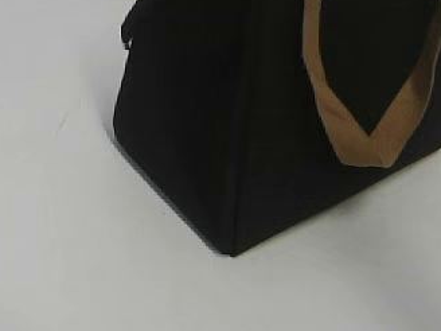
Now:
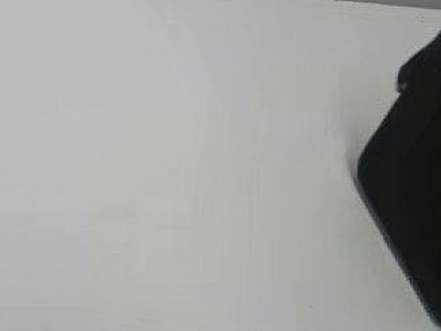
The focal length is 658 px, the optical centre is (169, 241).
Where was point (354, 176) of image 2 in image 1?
[113, 140]
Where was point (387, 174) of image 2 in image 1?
[140, 129]
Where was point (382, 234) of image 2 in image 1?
[152, 186]
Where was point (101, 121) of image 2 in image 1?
out of view
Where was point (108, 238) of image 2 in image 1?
out of view
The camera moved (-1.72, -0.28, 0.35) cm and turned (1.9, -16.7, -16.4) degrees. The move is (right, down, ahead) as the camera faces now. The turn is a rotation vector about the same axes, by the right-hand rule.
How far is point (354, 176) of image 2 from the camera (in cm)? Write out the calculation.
Match in image 1: (113, 140)
Lens distortion: small
With the camera's turn undone = (113, 140) rotated by (-1.9, 16.7, 16.4) degrees = (333, 176)
Shift in x = 333 - 354 = -21 px
Pixels from centre = 333 - 169 = 164 px
Depth = (focal length * move right - pixels from centre * move ahead) / shift = (658 * (-1.72) - 164 * 0.35) / (-21) = (-1131.76 - 57.4) / (-21) = -1189.16 / (-21) = 56.6 cm
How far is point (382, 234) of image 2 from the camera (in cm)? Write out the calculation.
Match in image 1: (152, 186)
Lens distortion: small
With the camera's turn undone = (152, 186) rotated by (-1.9, 16.7, 16.4) degrees = (359, 232)
Shift in x = 359 - 382 = -23 px
Pixels from centre = 359 - 169 = 190 px
Depth = (focal length * move right - pixels from centre * move ahead) / shift = (658 * (-1.72) - 190 * 0.35) / (-23) = (-1131.76 - 66.5) / (-23) = -1198.26 / (-23) = 52.1 cm
